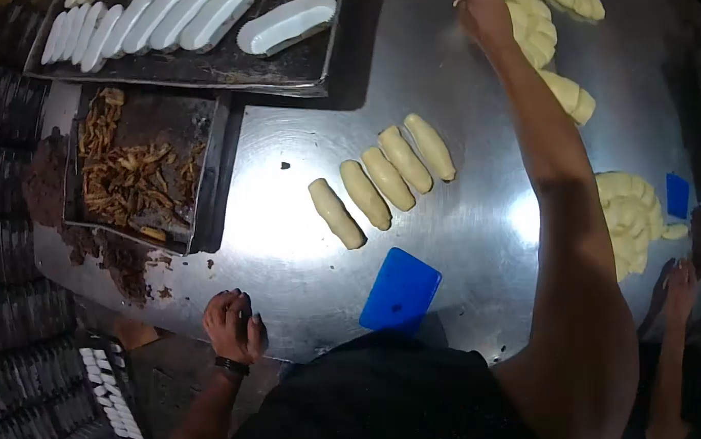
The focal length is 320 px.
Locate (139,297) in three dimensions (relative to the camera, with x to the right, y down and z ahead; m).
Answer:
(-0.395, 0.159, 0.489)

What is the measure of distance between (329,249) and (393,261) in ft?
0.316

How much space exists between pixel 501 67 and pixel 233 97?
1.332 feet

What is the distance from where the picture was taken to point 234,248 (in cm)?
48.5

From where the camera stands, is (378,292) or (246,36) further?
(378,292)

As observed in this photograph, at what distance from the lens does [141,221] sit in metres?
0.474

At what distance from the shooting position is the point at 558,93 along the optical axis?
41.9cm

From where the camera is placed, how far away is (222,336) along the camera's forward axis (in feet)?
1.459

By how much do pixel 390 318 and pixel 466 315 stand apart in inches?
4.81

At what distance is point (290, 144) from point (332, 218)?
0.442 feet

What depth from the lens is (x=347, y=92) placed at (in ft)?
1.518

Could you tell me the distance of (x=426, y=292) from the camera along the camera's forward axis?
0.465 metres

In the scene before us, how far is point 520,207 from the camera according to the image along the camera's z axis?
1.481 feet

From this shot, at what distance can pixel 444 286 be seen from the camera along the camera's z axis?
0.463m

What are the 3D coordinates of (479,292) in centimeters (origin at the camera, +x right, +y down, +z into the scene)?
(20.3, 11.7, 45.6)

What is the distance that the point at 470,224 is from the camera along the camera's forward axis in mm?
458

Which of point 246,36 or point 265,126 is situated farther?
point 265,126

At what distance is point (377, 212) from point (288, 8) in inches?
13.16

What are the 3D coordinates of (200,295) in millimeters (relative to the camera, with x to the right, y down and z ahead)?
(-254, 137, 488)

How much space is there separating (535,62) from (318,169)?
0.409 meters

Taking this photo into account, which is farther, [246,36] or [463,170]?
[463,170]
